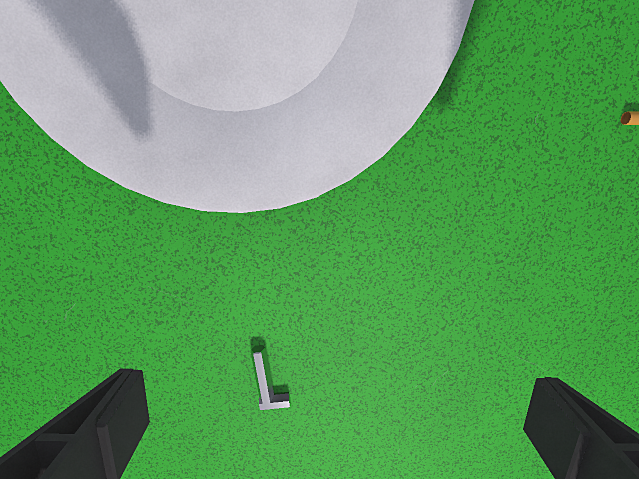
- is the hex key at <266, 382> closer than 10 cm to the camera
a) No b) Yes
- a)
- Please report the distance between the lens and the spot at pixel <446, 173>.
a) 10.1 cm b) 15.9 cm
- b)
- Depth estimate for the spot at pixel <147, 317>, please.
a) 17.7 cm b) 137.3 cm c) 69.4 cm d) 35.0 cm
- a)
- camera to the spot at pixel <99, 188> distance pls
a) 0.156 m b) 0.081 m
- a)
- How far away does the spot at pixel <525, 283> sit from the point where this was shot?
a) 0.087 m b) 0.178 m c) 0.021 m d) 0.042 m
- b)
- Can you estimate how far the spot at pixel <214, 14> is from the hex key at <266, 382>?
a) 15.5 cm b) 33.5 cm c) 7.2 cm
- a)
